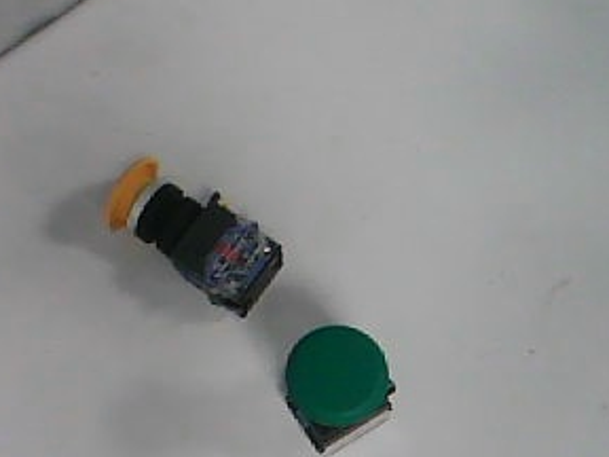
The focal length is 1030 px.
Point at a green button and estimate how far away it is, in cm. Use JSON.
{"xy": [337, 384], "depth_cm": 38.5}
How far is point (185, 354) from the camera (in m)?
0.477
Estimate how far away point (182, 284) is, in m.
0.485
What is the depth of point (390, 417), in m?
0.455
